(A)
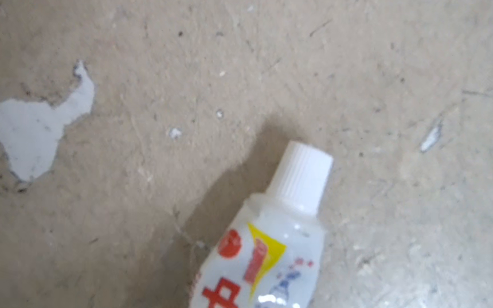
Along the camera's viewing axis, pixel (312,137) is 10cm out.
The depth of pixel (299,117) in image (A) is 10cm.
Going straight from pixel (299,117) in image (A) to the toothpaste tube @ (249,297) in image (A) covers 4cm.
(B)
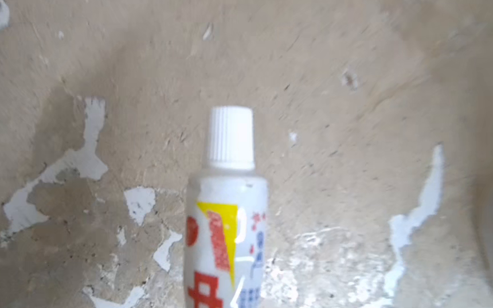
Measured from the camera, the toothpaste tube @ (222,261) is 8cm away.
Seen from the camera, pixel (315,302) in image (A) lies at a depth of 10cm.
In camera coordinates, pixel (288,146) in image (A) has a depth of 10cm.
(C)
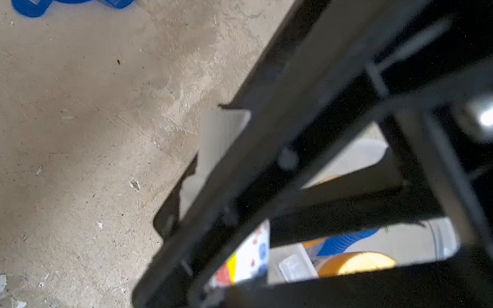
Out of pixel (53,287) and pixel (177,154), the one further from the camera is pixel (177,154).
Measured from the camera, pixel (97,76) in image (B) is 17cm away.
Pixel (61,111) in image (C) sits 29cm from the camera.
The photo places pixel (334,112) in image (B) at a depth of 19cm.
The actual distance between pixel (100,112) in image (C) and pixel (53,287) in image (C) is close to 13cm.
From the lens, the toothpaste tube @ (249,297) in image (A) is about 8cm away.
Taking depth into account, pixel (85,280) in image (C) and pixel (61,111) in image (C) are 12cm apart.
